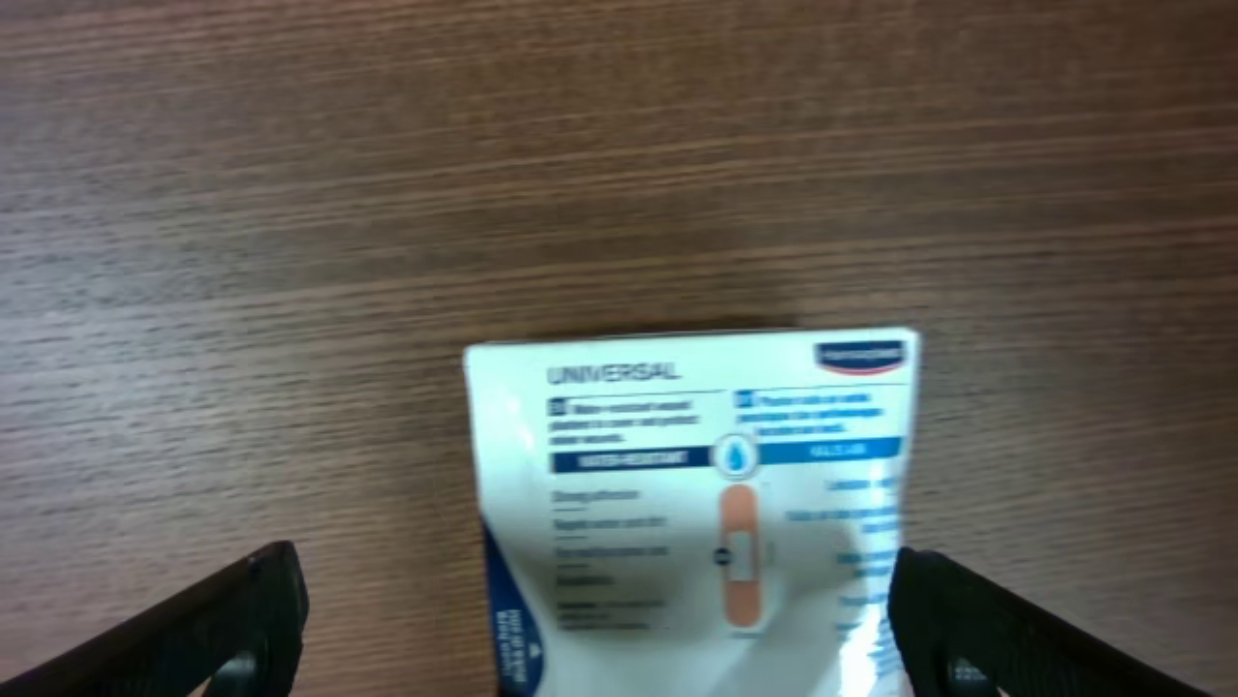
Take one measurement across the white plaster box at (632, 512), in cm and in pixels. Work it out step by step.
True size ≈ 7.3 cm
Opposite edges: (480, 512), (898, 512)
Size in pixels = 898 − 480 = 418 px
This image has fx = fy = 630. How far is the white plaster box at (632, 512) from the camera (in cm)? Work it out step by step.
Distance from the camera = focal length × true size / size in pixels = 630 × 7.3 / 418 = 11.0 cm
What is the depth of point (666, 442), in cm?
10.8
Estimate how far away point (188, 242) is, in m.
0.143
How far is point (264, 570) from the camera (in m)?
0.083
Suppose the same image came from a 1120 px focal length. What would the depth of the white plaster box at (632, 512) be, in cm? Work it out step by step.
Distance from the camera = focal length × true size / size in pixels = 1120 × 7.3 / 418 = 19.6 cm
